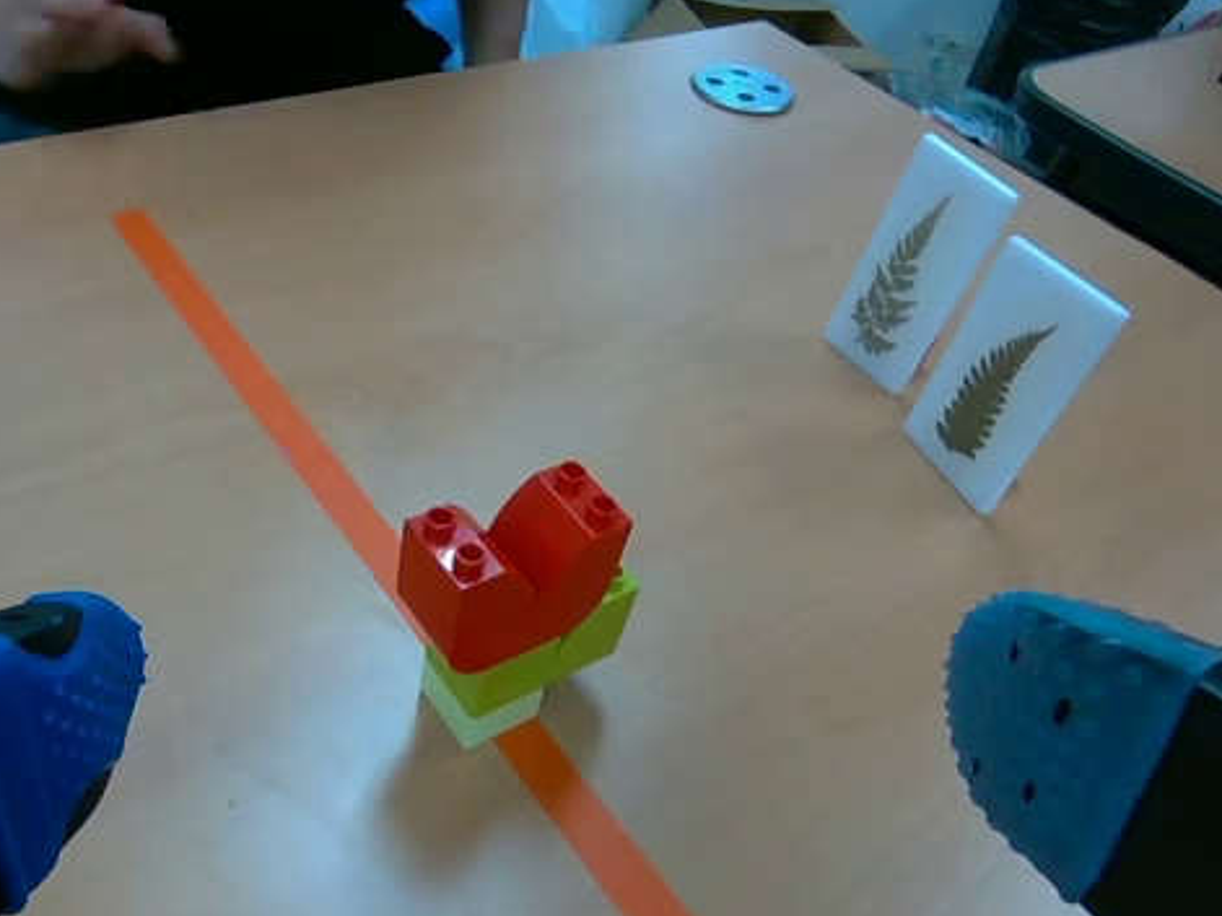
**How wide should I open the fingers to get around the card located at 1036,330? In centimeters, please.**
5.7 cm

